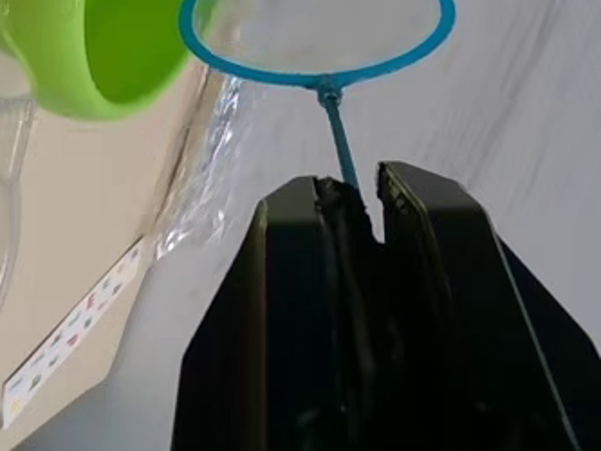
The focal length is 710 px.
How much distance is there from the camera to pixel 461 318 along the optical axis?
2.48 inches

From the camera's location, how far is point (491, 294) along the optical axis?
6.6 cm

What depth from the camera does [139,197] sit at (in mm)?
611

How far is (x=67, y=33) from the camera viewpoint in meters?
0.18

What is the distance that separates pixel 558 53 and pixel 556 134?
75mm

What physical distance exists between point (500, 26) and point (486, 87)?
0.06m

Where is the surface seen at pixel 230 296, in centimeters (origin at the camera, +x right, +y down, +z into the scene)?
(-0.7, 0.7, 7.0)

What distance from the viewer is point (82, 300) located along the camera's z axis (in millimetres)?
612

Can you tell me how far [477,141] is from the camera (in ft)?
2.23

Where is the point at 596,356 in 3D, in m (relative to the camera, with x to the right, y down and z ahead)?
(0.027, 0.012, 0.067)

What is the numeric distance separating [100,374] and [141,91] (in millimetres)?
598

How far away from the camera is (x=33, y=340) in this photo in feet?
1.81

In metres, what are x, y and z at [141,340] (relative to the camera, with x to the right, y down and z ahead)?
(-0.170, 0.121, 0.755)

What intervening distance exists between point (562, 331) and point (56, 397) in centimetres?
68.1

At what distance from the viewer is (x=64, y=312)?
0.59m

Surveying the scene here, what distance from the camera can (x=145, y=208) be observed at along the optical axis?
0.63m
